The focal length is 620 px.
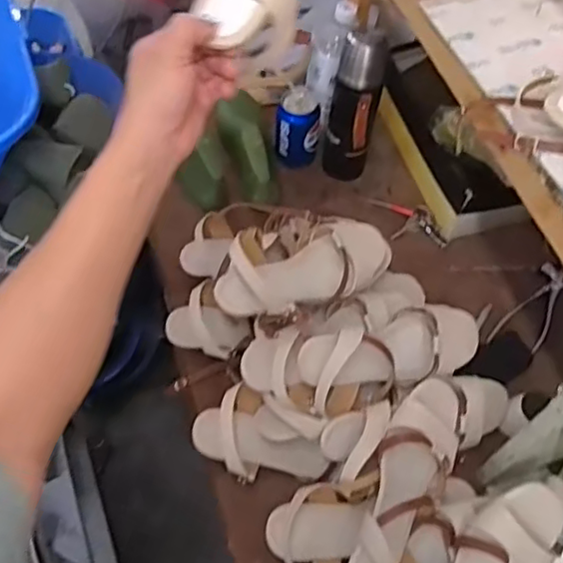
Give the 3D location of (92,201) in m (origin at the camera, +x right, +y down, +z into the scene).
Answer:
(-0.130, -0.057, 0.425)

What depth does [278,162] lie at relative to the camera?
0.997m

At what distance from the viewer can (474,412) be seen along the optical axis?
0.726 m

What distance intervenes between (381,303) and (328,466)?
20.2 centimetres

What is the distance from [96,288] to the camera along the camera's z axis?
42.3 cm

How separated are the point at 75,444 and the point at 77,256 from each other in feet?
2.992

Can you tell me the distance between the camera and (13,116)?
0.851 m

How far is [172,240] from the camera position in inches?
35.78

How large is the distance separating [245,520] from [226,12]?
0.531 m

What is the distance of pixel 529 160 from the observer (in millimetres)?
557

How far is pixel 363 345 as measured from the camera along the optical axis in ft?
2.229

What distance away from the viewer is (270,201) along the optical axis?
91.0cm

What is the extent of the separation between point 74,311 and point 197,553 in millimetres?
1091

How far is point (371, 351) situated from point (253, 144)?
1.206 ft

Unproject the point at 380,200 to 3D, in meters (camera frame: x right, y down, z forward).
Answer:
(0.153, -0.128, 0.943)

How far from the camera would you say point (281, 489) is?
0.718m

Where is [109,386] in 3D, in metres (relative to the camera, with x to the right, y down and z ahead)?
(-0.345, 0.207, 1.259)

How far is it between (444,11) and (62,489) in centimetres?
82.3
